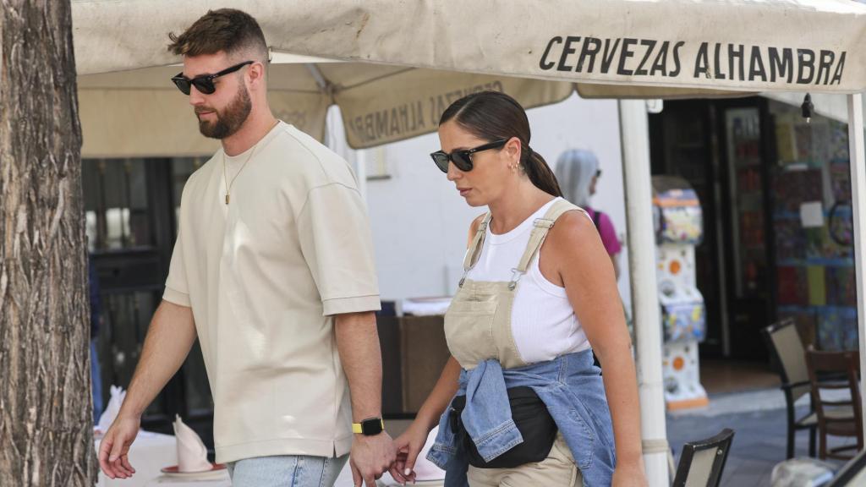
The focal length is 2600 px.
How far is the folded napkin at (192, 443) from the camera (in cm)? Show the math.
Edge pixels: (177, 414), (183, 473)
Actual span: about 18.7 cm
Apparent span = sqrt((183 - 177)^2 + (473 - 414)^2) = 59 px
Depth = focal length * actual span / apparent span = 2600 * 18.7 / 59 = 824.1 cm
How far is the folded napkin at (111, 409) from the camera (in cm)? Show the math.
Edge pixels: (119, 386), (101, 433)
Actual span: about 19.0 cm
Apparent span = sqrt((119 - 101)^2 + (433 - 386)^2) = 50 px
Depth = focal length * actual span / apparent span = 2600 * 19.0 / 50 = 988.0 cm
